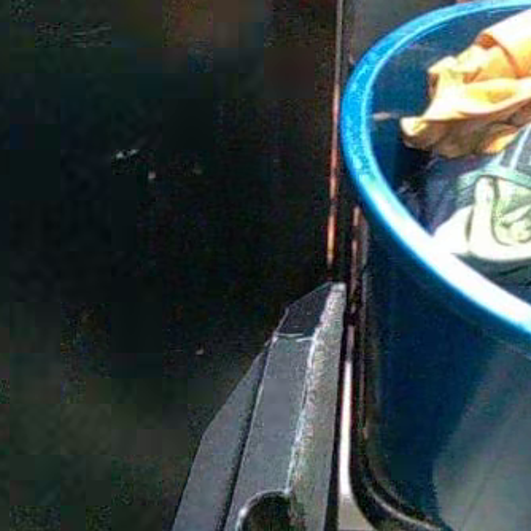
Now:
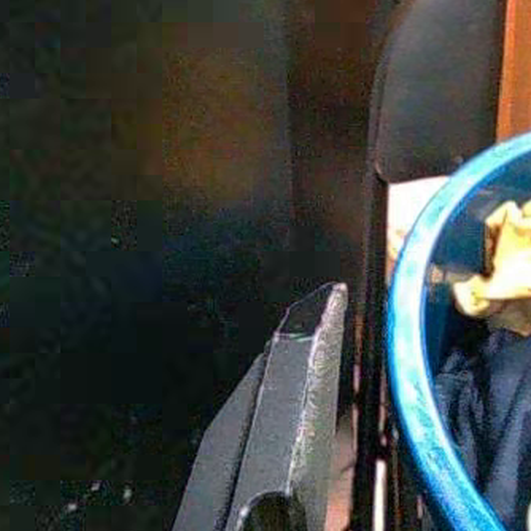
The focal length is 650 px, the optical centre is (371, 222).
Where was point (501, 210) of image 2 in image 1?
[441, 62]
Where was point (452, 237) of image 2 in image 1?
[398, 72]
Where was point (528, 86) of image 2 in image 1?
out of view
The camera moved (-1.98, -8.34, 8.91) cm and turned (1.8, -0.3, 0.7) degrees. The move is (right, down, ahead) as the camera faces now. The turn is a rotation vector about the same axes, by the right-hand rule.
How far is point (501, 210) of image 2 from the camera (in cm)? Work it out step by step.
Match in image 1: (441, 62)
Lens distortion: small
With the camera's turn undone = (441, 62) rotated by (-1.8, 0.3, -0.7) degrees = (442, 83)
Shift in y = 83 - 210 = -127 px
Pixels from centre = 83 - 222 = -139 px
Depth = (focal length * move down - pixels from centre * move ahead) / shift = (650 * (-8.34) - (-139) * 8.91) / (-127) = (-5421 - (-1238.49)) / (-127) = -4182.51 / (-127) = 32.9 cm
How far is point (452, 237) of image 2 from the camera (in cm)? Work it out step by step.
Match in image 1: (398, 72)
Lens distortion: small
With the camera's turn undone = (398, 72) rotated by (-1.8, 0.3, -0.7) degrees = (400, 93)
Shift in y = 93 - 237 = -144 px
Pixels from centre = 93 - 222 = -129 px
Depth = (focal length * move down - pixels from centre * move ahead) / shift = (650 * (-8.34) - (-129) * 8.91) / (-144) = (-5421 - (-1149.39)) / (-144) = -4271.61 / (-144) = 29.7 cm
